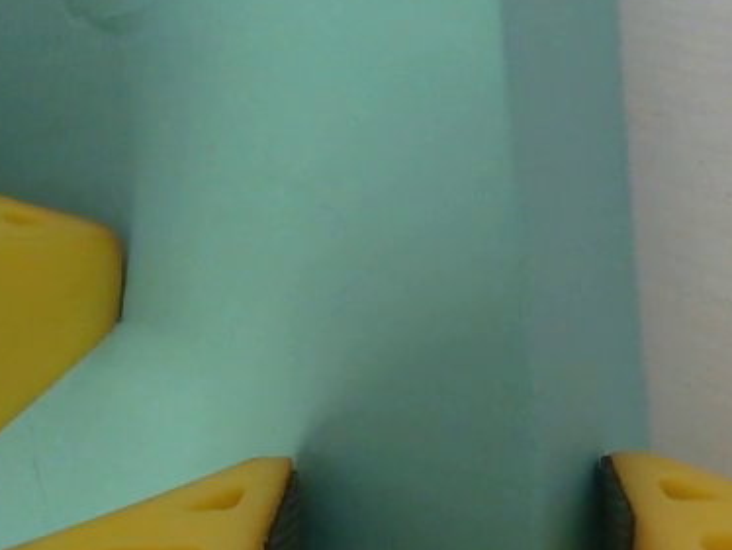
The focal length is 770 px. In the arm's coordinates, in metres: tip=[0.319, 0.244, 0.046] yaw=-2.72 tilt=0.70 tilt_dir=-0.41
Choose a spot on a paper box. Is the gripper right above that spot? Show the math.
Paper box: pixel (323, 169)
Where the gripper would land: (452, 497)
Offset right in the picture ≈ -0.012 m
Offset up in the picture ≈ 0.041 m
Picture right, in the arm's axes = (cos(yaw), sin(yaw)) = (cos(-2.72), sin(-2.72)) = (-0.912, -0.409)
Picture up, in the arm's axes = (-sin(yaw), cos(yaw)) = (0.409, -0.912)
Move = offset right × picture right + offset up × picture up = -0.012 × (-0.912, -0.409) + 0.041 × (0.409, -0.912) = (0.028, -0.032) m
Target = tip + move = (0.319, 0.244) + (0.028, -0.032) = (0.347, 0.212) m
Distance to move = √(0.028² + (-0.032)²) = 0.043 m
Lined up (within 0.02 m)? 0.043 ≥ 0.02, so no
